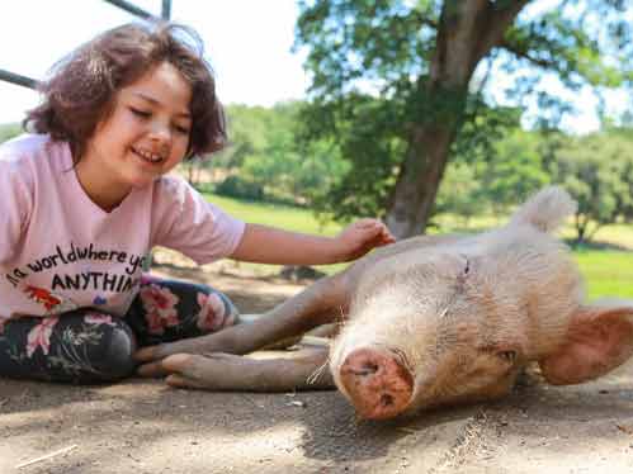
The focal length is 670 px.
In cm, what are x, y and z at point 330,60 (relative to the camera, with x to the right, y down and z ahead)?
(16, -201, 757)

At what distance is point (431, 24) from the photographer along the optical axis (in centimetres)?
718

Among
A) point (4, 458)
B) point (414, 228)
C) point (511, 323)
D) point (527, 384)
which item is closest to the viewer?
point (4, 458)

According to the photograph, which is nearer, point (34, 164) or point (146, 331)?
point (34, 164)

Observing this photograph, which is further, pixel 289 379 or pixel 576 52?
pixel 576 52

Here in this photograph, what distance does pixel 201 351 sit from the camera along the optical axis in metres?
2.59

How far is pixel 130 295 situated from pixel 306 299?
697mm

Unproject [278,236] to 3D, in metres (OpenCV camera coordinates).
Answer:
(-0.16, 0.00, 2.80)

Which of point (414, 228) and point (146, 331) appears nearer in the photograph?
point (146, 331)

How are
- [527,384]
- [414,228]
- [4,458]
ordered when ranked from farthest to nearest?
[414,228], [527,384], [4,458]

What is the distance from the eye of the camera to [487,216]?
33.4 meters

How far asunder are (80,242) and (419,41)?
6.13 metres

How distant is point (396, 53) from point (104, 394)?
6020mm

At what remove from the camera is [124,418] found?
1.80 meters

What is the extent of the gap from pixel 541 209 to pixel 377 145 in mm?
4986

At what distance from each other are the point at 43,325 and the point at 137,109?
84cm

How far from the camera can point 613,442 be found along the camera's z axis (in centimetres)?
163

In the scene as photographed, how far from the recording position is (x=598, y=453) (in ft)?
5.07

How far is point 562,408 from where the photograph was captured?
2.16 m

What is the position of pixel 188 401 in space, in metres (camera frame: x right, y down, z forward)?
(-0.40, 0.51, 2.06)

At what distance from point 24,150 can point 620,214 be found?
42171mm

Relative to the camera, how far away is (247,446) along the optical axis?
60.6 inches

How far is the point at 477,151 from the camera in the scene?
8451 mm
